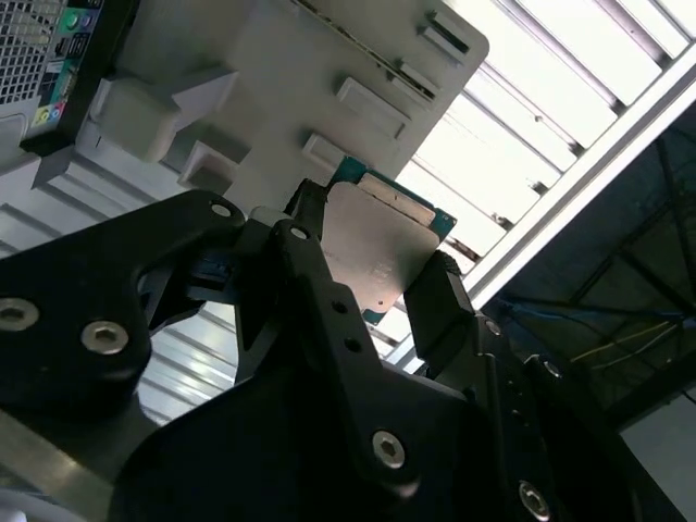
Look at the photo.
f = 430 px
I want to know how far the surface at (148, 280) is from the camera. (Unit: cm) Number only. 8.3
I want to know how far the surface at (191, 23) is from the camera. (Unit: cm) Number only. 29.5
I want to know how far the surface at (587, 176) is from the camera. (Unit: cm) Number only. 34.7
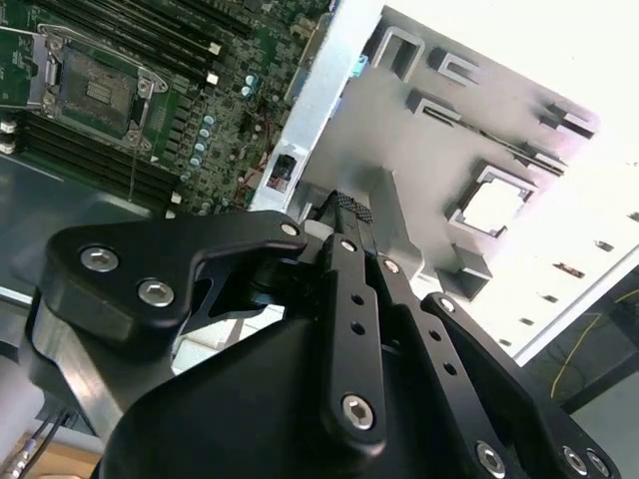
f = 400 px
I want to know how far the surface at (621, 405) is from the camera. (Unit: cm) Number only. 161.9
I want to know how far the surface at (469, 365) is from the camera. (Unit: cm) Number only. 10.7
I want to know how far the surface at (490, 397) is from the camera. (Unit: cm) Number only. 10.1
